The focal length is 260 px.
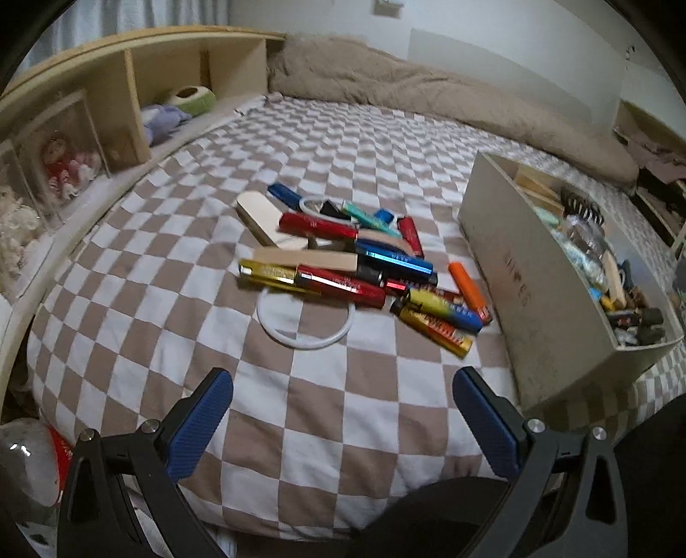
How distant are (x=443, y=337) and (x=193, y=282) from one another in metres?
0.230

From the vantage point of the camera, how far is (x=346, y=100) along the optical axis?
2.566 ft

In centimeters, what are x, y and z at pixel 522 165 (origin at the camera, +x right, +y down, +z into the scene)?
(27.0, -19.1, 28.6)

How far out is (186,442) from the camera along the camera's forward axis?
65 millimetres

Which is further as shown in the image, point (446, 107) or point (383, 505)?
point (446, 107)

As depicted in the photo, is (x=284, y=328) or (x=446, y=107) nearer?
(x=284, y=328)

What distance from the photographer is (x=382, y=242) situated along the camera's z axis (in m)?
0.260

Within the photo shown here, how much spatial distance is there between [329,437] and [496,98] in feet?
4.217

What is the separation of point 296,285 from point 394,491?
0.181 metres

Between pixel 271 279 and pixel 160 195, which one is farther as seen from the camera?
pixel 160 195

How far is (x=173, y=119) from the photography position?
0.401 meters

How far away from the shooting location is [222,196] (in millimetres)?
318

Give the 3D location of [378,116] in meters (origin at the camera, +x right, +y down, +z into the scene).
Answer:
(0.122, -0.568, 0.697)

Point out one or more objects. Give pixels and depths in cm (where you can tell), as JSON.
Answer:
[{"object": "beige open box", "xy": [536, 292], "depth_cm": 18.3}, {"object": "wooden shelf", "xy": [129, 95]}, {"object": "orange lighter", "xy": [468, 286], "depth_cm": 25.5}, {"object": "beige duvet", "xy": [429, 95], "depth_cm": 76.3}, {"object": "white ring", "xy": [305, 320]}]

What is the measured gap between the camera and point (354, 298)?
0.744 feet

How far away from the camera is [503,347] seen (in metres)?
0.220

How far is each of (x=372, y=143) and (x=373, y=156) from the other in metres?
0.082

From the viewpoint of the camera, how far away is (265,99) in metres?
0.673
